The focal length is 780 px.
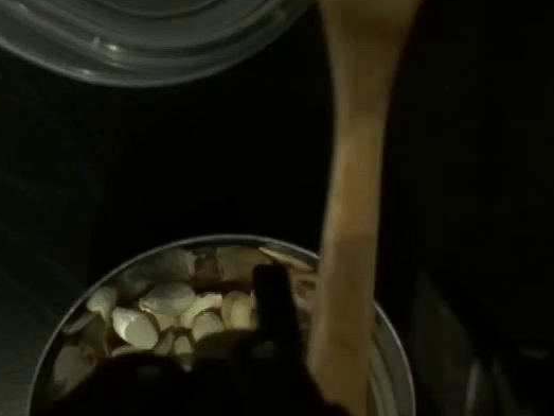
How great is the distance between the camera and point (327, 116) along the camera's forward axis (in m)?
0.296

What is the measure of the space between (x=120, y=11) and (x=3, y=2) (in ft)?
0.101

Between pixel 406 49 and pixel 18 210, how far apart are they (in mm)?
156

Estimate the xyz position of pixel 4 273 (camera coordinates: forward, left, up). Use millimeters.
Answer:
(283, 102, -24)

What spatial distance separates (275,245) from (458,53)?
0.106 m

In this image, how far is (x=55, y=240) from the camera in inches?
11.21

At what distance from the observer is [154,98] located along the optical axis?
284mm

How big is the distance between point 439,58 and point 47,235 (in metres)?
0.161

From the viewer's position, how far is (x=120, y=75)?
20.9cm

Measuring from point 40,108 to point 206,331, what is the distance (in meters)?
0.102

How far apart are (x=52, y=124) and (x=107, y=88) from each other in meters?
0.024

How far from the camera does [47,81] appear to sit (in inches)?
10.90

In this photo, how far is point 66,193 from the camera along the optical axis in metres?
0.283

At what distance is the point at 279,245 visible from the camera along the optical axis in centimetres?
26.2

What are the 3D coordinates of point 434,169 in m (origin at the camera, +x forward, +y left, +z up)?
(0.307, -0.060, 0.015)

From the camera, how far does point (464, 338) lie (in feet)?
0.458

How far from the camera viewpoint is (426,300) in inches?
6.51

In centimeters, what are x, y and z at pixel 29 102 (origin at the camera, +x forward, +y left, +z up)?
(27.7, 9.0, 3.8)
